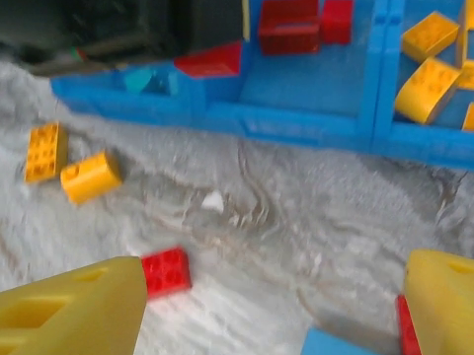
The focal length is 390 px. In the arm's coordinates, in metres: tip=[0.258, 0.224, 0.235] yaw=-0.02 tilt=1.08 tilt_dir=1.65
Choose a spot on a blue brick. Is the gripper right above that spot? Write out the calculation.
Blue brick: pixel (344, 348)
Going straight down, the gripper lands at: (326, 351)
Offset right in the image ≈ 0.011 m
Offset up in the image ≈ 0.001 m
Image right, in the arm's axes = (cos(yaw), sin(yaw)) = (cos(-0.02), sin(-0.02)) = (1.000, -0.020)
Image up, in the arm's axes = (-sin(yaw), cos(yaw)) = (0.020, 1.000)
Move = offset right × image right + offset up × image up = 0.011 × (1.000, -0.020) + 0.001 × (0.020, 1.000) = (0.011, 0.001) m
New position = tip + move = (0.258, 0.224) + (0.011, 0.001) = (0.269, 0.225) m
Distance to move = √(0.011² + 0.001²) = 0.011 m
Lined up (within 0.02 m)? 0.011 < 0.02, so yes
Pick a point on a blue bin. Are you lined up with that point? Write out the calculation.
Blue bin: pixel (288, 128)
Going straight down, the gripper lands at: (326, 351)
Offset right in the image ≈ -0.015 m
Offset up in the image ≈ 0.160 m
Image right, in the arm's axes = (cos(yaw), sin(yaw)) = (cos(-0.02), sin(-0.02)) = (1.000, -0.020)
Image up, in the arm's axes = (-sin(yaw), cos(yaw)) = (0.020, 1.000)
Move = offset right × image right + offset up × image up = -0.015 × (1.000, -0.020) + 0.160 × (0.020, 1.000) = (-0.012, 0.160) m
New position = tip + move = (0.258, 0.224) + (-0.012, 0.160) = (0.246, 0.384) m
Distance to move = √((-0.012)² + 0.160²) = 0.160 m
Lined up (within 0.02 m)? 0.160 ≥ 0.02, so no
